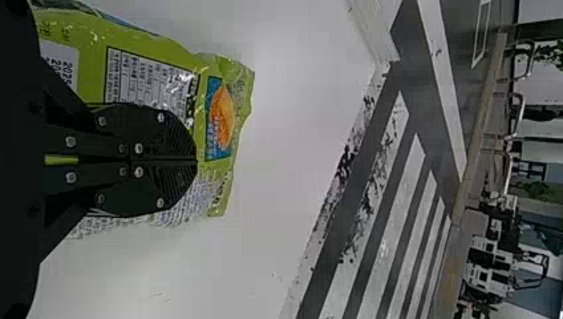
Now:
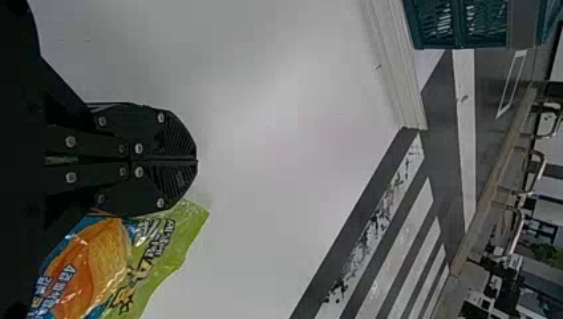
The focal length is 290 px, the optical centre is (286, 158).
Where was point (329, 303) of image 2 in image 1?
[344, 264]
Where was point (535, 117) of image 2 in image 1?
[510, 61]
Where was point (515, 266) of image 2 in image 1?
[512, 206]
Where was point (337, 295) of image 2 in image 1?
[350, 255]
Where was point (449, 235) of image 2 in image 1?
[445, 189]
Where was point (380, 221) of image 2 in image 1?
[378, 181]
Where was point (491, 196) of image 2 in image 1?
[480, 143]
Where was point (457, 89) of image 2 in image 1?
[430, 44]
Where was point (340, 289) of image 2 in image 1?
[352, 249]
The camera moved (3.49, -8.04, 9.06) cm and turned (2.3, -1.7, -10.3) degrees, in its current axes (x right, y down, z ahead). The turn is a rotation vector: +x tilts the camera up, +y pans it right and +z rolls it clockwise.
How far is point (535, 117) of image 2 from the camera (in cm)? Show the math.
In image 1: (510, 61)
Lens distortion: small
With the camera's turn undone = (510, 61) rotated by (-2.3, 1.7, 10.3) degrees = (535, 114)
Disparity in y = 114 - 117 = -3 px, too small to triangulate
Depth ≈ 744.9 cm
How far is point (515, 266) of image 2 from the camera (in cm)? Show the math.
In image 1: (512, 206)
Lens distortion: small
With the camera's turn undone = (512, 206) rotated by (-2.3, 1.7, 10.3) degrees = (515, 261)
Disparity in y = 261 - 266 = -5 px, too small to triangulate
Depth ≈ 715.7 cm
